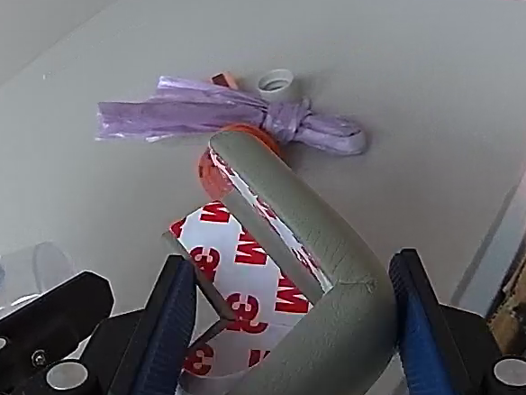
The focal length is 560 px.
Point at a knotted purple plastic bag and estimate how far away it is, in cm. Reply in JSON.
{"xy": [184, 105], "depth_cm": 30.5}
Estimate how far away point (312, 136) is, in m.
0.31
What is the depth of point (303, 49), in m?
0.41
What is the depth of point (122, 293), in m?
0.28
